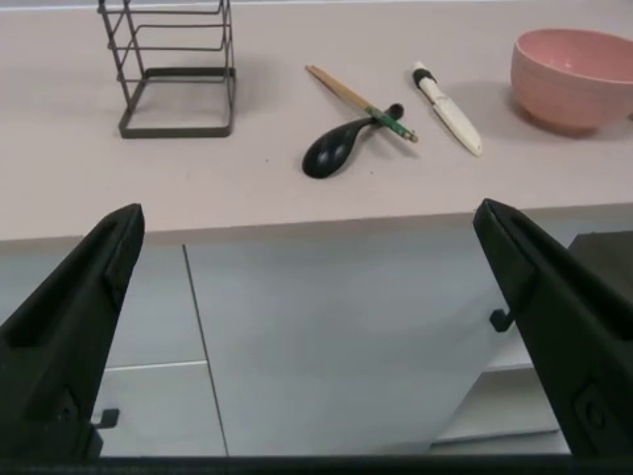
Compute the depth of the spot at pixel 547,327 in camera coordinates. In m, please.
0.100m
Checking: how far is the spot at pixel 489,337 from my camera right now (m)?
0.559m
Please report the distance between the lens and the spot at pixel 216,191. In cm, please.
37.1cm
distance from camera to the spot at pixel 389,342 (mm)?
531mm
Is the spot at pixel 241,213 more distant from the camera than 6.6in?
yes
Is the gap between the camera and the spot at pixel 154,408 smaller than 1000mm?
yes
